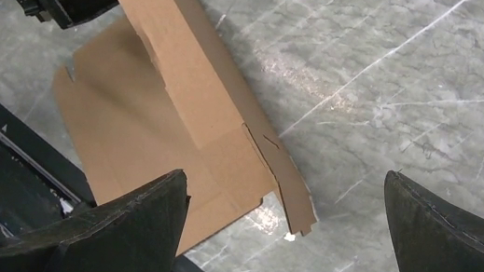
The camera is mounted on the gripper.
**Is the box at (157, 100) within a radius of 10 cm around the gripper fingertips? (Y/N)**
N

